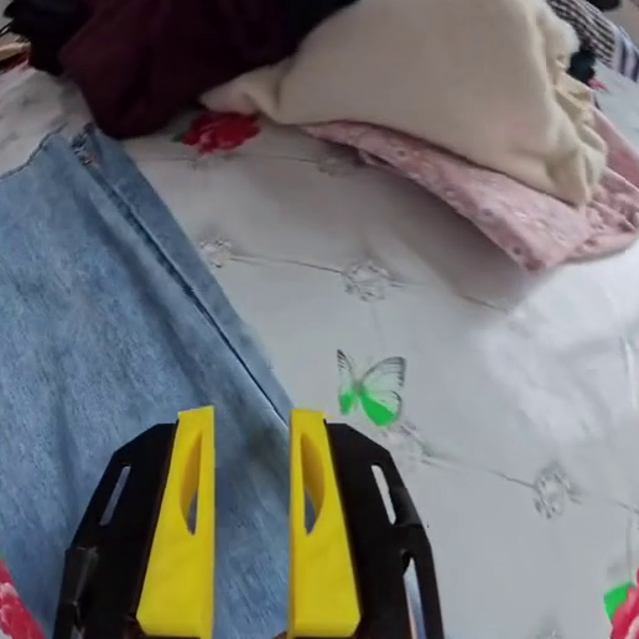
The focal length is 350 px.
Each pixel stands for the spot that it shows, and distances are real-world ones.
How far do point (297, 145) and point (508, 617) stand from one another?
470mm

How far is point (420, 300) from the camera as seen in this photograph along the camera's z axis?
0.289m

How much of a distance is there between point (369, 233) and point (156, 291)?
191 millimetres

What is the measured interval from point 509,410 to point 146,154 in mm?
454

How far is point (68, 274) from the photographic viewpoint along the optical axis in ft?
0.957

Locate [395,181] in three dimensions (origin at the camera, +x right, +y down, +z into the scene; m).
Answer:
(0.079, -0.139, 0.348)

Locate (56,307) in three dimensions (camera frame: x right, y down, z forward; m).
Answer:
(-0.246, -0.026, 0.274)

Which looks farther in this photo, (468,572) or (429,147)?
(429,147)

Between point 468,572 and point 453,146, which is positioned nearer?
point 468,572

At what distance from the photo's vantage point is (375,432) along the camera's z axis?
23.9 centimetres

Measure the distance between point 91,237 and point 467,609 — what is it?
0.473 metres

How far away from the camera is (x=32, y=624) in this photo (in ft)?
0.474

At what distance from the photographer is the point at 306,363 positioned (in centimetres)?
26.0

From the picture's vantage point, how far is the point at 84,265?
0.971 feet

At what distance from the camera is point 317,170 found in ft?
1.154

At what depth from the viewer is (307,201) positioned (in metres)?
0.332

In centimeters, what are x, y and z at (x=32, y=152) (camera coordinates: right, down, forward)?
(-41.9, -30.6, 41.6)

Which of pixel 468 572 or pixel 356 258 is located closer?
pixel 468 572

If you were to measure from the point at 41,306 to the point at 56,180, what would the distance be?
209 mm

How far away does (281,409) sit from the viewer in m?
0.236

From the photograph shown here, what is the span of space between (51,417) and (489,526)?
14.33 inches
